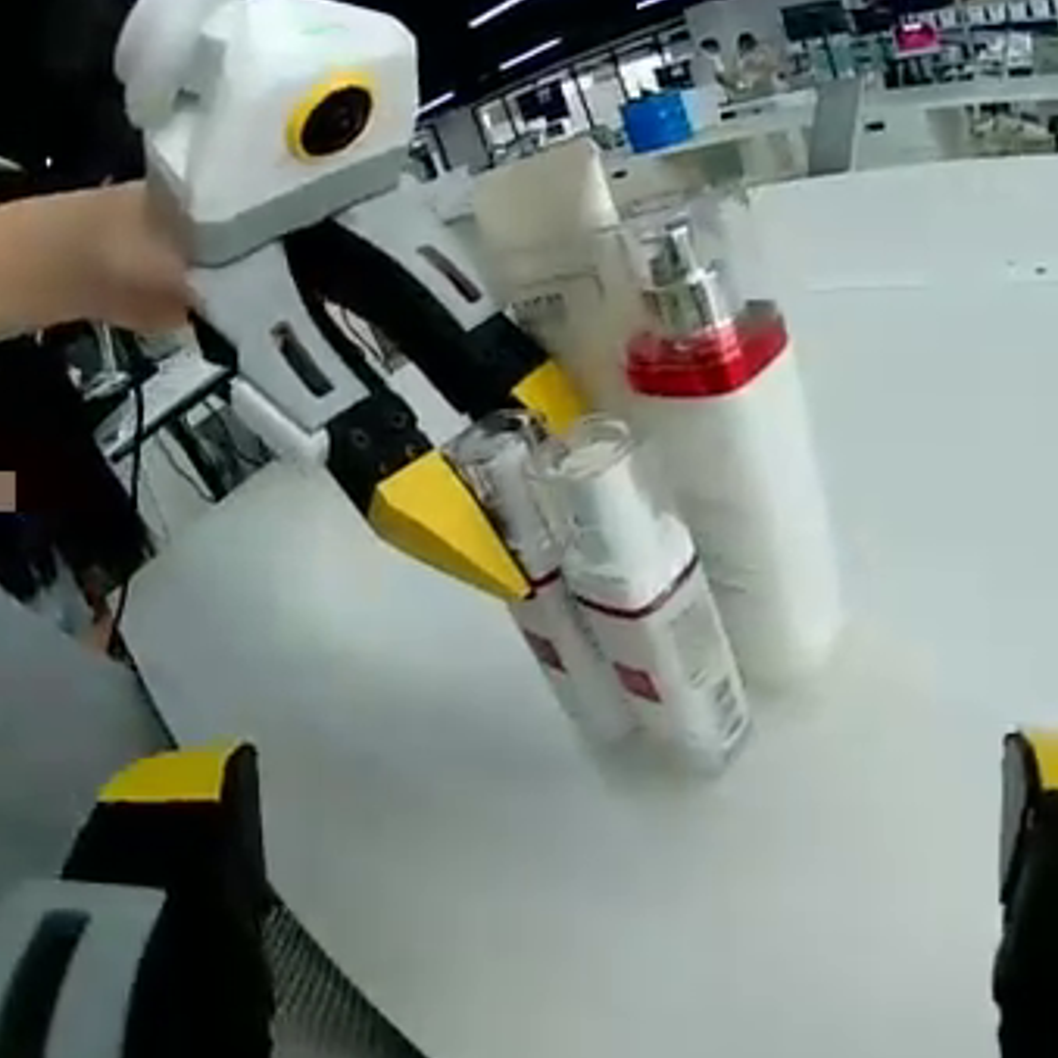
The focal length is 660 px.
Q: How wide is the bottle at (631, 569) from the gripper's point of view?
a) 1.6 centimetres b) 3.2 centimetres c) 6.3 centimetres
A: b
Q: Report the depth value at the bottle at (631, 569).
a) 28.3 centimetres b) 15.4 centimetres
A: b
